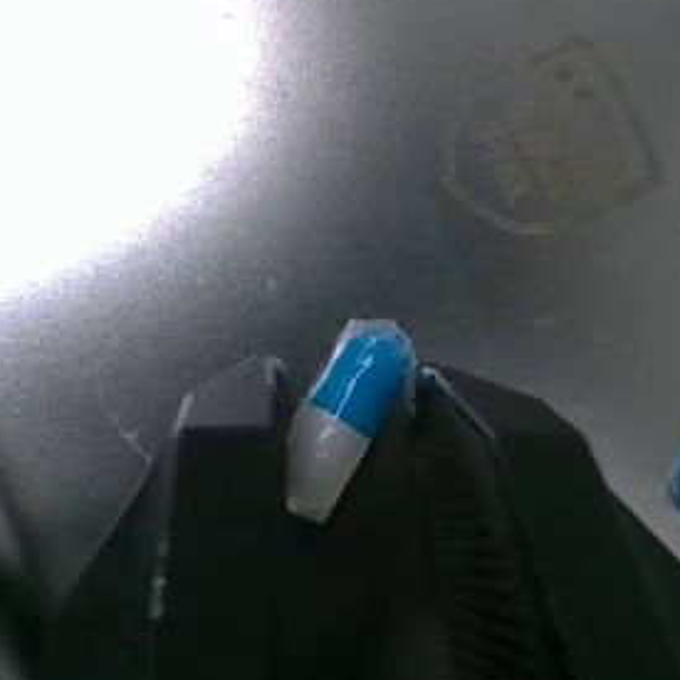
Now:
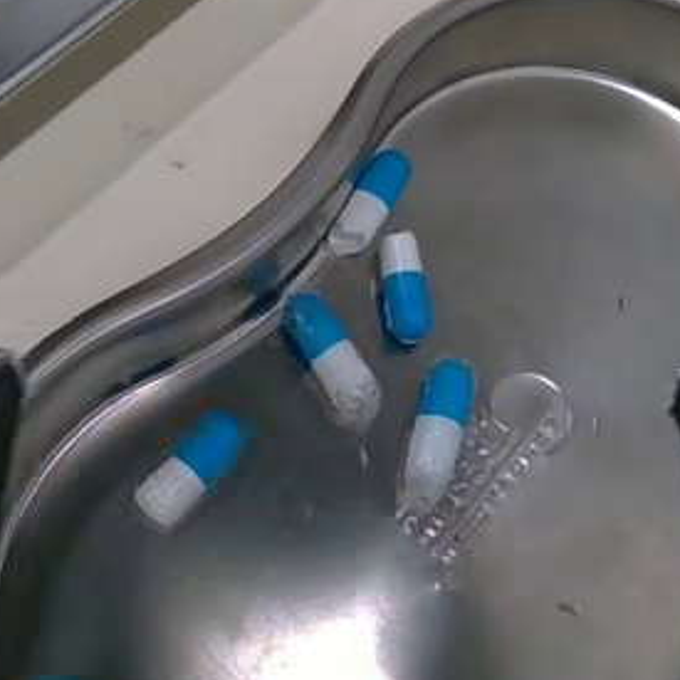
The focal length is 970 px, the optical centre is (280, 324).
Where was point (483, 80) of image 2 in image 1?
out of view
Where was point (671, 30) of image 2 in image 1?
out of view
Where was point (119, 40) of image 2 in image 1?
out of view
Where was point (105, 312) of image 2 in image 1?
out of view
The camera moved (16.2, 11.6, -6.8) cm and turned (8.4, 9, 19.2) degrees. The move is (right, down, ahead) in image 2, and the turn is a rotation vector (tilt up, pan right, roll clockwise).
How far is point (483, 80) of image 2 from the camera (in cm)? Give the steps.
Same point in image 1: out of view, so can't triangulate
Depth by eye ≈ 18.1 cm
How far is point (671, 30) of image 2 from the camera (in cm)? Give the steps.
Same point in image 1: out of view, so can't triangulate
Depth by eye ≈ 17.9 cm
